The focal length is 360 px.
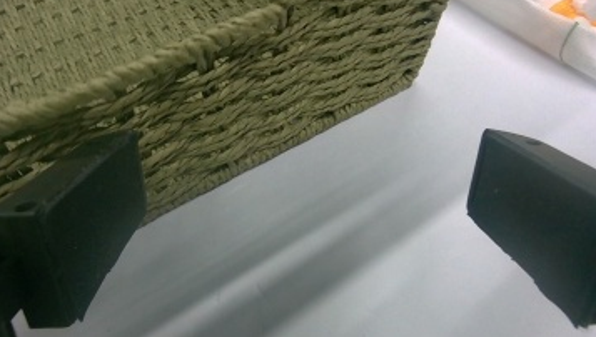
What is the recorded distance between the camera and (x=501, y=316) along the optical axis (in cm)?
12.5

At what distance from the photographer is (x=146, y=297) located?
0.404ft

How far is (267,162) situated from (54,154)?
0.266ft

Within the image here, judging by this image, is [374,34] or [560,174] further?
[374,34]

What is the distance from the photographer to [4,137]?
0.270 feet

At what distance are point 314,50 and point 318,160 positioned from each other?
0.049 metres

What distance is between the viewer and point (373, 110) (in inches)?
6.93

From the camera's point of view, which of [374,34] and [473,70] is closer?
[374,34]

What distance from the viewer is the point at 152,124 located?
108mm

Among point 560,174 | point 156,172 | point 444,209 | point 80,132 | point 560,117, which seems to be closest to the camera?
point 560,174

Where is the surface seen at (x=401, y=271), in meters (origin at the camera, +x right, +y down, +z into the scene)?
(0.037, 0.037, 0.132)

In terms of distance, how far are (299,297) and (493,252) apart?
74 mm

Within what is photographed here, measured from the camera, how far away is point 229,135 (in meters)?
0.132

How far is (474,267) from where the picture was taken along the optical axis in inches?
5.27

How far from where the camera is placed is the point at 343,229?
0.140 m

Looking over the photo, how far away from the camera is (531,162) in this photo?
78 mm

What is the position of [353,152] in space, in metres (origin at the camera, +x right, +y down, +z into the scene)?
(0.024, -0.007, 0.161)

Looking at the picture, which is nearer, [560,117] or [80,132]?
[80,132]

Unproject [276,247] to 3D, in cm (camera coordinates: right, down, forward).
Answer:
(-0.8, 2.9, 13.5)

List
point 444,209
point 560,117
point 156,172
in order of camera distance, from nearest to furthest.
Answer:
1. point 156,172
2. point 444,209
3. point 560,117

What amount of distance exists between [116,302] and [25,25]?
185 mm

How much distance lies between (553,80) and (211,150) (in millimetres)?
181
